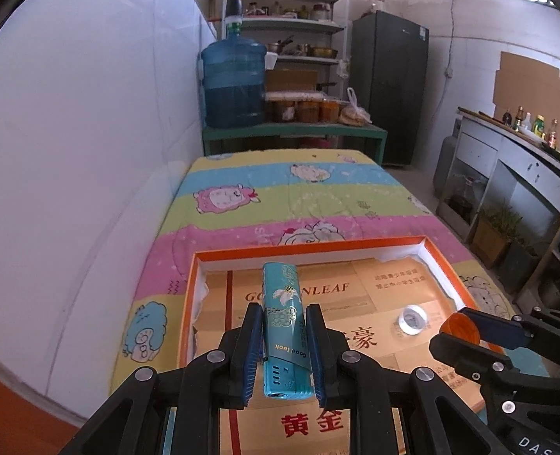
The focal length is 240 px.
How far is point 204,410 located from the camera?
1.98 inches

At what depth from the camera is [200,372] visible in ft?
0.220

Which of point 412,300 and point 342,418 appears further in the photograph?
point 412,300

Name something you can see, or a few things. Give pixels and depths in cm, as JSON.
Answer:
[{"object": "shallow orange-rimmed box", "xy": [309, 250], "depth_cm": 27.9}, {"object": "teal lighter", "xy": [284, 323], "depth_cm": 11.6}]

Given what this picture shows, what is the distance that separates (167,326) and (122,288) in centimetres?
7.6

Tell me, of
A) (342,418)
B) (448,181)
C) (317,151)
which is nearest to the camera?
(342,418)

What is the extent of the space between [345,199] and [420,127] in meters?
2.230

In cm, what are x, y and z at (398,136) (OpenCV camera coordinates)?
(108.6, -86.5, 193.6)

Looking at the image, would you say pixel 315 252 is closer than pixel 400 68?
Yes

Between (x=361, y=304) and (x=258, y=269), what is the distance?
125 millimetres

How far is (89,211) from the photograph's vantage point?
0.595 ft

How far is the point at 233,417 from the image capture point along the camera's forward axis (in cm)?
14.4

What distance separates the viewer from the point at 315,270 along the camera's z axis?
0.282 meters

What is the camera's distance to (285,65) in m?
1.823

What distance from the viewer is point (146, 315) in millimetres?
221

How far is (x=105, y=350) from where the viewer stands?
0.538 ft

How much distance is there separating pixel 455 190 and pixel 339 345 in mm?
1683

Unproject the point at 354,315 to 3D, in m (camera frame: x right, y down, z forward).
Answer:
(0.075, 0.088, 0.225)
